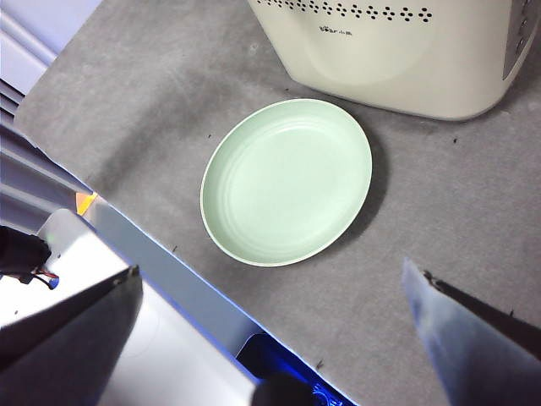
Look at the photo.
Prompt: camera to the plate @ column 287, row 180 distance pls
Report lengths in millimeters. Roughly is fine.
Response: 428 millimetres

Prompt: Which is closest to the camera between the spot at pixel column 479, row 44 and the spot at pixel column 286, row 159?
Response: The spot at pixel column 479, row 44

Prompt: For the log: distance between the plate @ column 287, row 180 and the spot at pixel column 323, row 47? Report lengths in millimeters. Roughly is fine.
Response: 143 millimetres

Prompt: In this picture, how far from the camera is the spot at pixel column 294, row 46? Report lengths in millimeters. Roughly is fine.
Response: 389 millimetres

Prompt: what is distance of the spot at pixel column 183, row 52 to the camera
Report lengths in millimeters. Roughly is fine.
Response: 617 millimetres

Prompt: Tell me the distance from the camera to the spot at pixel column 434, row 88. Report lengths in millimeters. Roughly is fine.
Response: 334 millimetres

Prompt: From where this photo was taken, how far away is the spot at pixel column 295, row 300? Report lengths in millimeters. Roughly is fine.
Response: 375 millimetres

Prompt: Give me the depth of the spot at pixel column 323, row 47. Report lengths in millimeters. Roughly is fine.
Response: 361 millimetres

